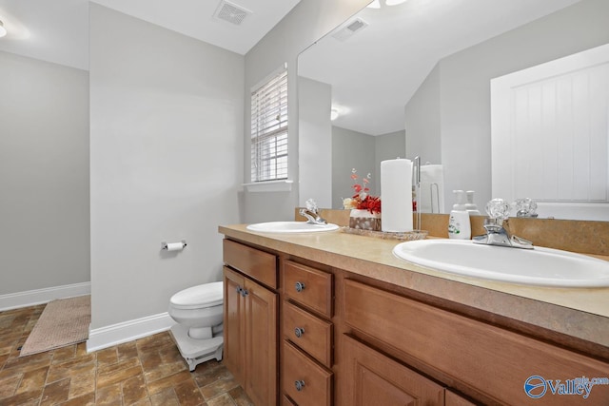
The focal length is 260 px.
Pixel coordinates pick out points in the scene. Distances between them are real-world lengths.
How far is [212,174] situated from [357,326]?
2.12 m

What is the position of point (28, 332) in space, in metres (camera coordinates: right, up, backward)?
(-2.23, -1.04, -2.13)

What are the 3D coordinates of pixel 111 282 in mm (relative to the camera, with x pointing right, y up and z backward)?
(-1470, -610, -2012)

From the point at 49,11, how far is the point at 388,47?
101 inches

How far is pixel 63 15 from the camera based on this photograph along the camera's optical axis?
2.07 m

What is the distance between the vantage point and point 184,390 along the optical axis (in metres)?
1.50

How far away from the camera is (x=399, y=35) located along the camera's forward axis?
4.29 feet

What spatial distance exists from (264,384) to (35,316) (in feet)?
8.60

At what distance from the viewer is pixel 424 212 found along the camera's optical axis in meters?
1.23

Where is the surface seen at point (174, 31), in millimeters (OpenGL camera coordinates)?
(-1119, 1476, -2273)

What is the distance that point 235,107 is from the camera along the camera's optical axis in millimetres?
2619

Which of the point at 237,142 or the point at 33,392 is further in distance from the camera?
the point at 237,142

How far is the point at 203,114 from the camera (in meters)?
2.43

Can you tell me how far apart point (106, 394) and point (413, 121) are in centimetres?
219

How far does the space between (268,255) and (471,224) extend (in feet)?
2.73

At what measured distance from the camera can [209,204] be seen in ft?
8.15

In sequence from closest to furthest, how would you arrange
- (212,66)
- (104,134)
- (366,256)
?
(366,256) → (104,134) → (212,66)

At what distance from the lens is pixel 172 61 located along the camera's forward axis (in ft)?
7.47

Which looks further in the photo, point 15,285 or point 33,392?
point 15,285

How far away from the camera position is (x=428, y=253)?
0.86 metres

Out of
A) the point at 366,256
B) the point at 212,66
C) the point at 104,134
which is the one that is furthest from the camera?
the point at 212,66

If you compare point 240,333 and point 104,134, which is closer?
point 240,333

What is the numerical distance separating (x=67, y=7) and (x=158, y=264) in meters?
2.07
